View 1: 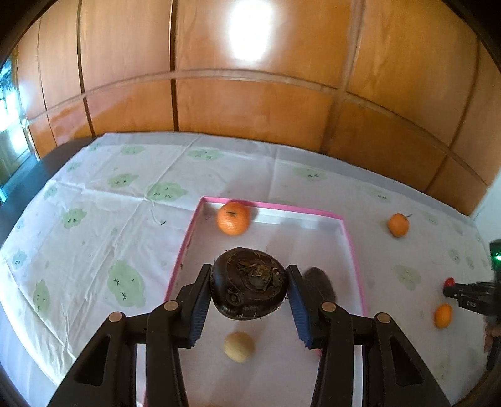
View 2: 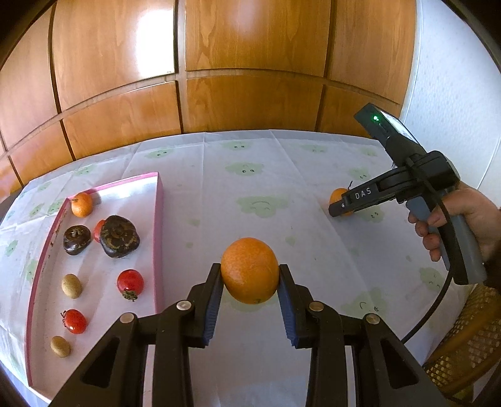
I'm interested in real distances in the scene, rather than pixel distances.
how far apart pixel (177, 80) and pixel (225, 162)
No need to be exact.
263 millimetres

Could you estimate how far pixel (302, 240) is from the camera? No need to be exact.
227 millimetres

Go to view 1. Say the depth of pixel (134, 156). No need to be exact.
347 millimetres

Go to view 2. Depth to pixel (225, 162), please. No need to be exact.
341 millimetres

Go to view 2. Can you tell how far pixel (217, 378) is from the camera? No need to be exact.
116 millimetres

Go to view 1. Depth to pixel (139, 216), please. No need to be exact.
243 millimetres

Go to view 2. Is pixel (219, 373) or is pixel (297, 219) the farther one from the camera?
Pixel (297, 219)

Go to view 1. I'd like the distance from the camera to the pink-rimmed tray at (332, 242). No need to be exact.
235 millimetres

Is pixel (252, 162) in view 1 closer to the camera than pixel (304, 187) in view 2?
No

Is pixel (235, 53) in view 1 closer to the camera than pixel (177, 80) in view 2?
Yes

